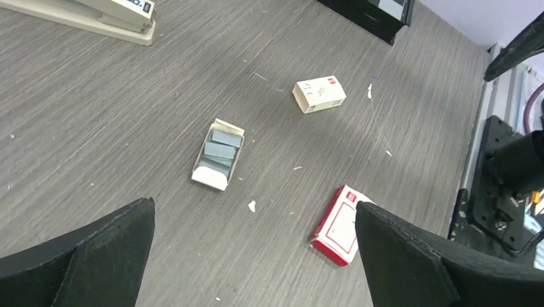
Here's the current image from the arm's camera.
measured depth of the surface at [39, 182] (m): 0.244
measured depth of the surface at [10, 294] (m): 0.060
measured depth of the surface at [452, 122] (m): 0.471
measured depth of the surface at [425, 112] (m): 0.458
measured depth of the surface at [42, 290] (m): 0.070
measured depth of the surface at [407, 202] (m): 0.370
